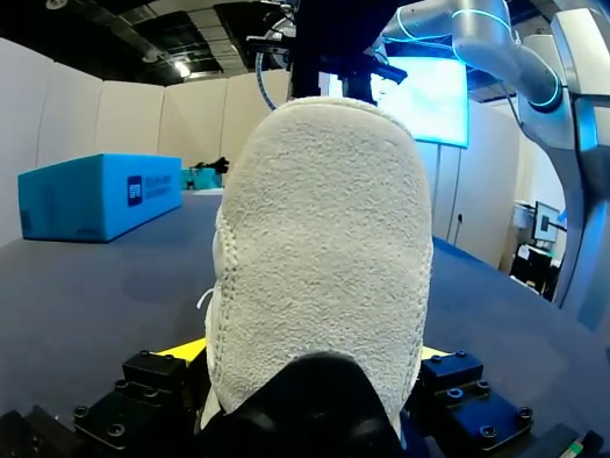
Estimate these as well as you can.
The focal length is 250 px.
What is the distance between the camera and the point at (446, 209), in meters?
It's 2.1 m away.
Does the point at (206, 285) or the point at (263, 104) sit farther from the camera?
That would be the point at (263, 104).
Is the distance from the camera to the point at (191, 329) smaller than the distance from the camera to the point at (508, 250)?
yes
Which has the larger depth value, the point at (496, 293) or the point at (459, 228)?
The point at (459, 228) is further.
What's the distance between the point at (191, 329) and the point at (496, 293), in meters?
That's roughly 0.3 m.
